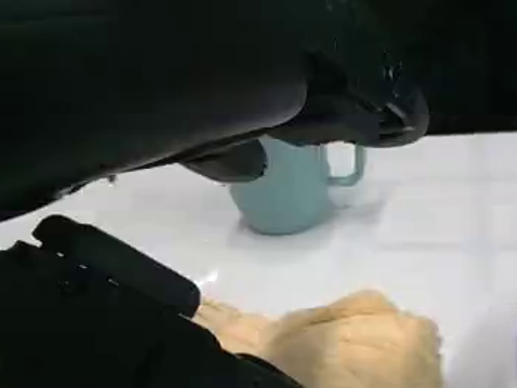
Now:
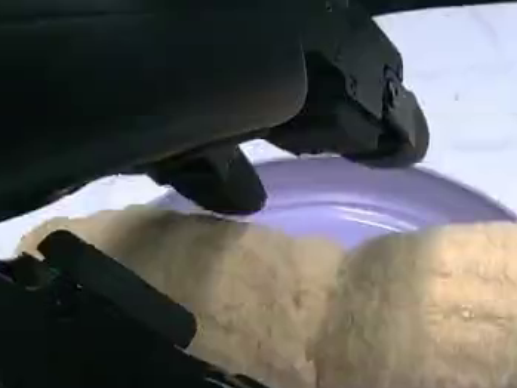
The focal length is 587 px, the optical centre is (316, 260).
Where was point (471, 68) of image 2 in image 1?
out of view
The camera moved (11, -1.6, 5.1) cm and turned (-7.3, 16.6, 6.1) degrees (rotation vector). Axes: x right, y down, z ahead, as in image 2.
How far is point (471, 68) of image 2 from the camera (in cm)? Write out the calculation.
Same point in image 1: out of view, so can't triangulate
Estimated depth ≈ 42.5 cm
